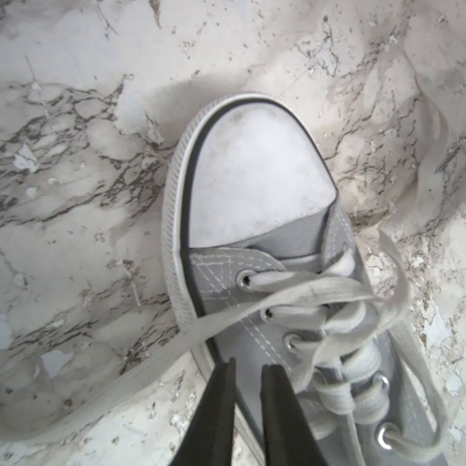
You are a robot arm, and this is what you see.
| the grey sneaker at (270, 289) distance (gripper tips) | 1 in. |
